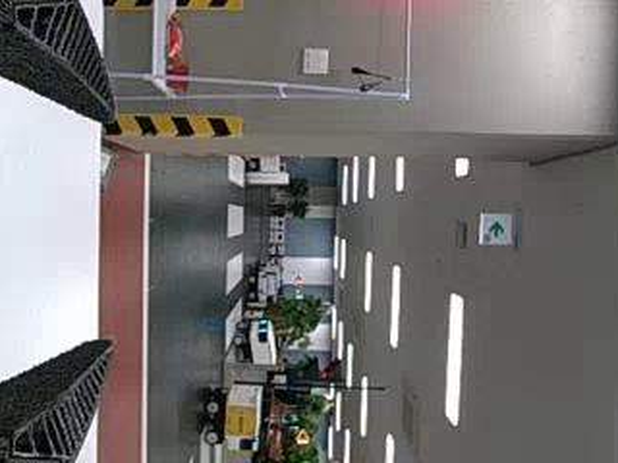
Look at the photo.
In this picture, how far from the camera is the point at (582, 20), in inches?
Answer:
83.3 inches
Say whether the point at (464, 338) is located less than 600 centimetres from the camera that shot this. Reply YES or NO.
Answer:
YES
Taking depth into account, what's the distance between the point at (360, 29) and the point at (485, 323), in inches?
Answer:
103.9 inches
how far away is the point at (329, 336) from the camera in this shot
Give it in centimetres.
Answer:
996.5 centimetres
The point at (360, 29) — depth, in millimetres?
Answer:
2091 millimetres
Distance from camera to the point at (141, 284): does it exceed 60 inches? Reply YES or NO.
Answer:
YES
